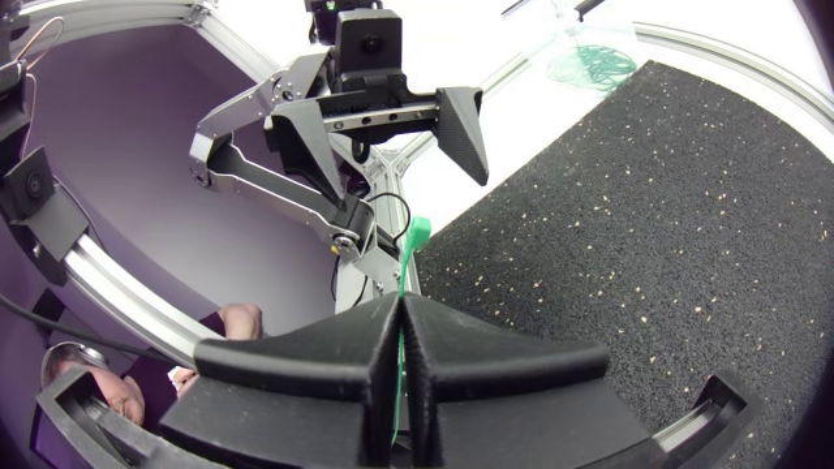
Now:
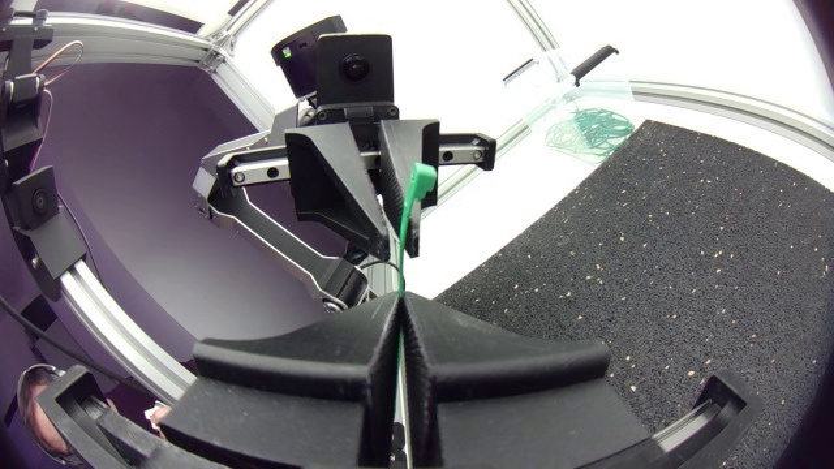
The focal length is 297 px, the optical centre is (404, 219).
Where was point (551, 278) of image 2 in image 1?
[559, 207]
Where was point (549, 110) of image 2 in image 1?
[549, 44]
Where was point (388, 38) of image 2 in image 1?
moved
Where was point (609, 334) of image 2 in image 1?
[618, 264]
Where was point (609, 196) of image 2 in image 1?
[613, 130]
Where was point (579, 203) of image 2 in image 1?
[583, 136]
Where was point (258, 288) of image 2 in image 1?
[260, 237]
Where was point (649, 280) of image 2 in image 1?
[656, 214]
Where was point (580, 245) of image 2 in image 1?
[586, 176]
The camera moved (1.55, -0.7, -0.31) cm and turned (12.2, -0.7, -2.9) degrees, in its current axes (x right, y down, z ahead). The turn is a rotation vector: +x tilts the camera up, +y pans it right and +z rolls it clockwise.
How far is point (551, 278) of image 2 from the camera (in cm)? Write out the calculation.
In image 1: (559, 207)
Lens distortion: too large to triangulate
Estimated depth ≈ 34.7 cm
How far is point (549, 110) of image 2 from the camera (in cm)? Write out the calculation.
In image 1: (549, 44)
Lens distortion: too large to triangulate
Estimated depth ≈ 45.2 cm
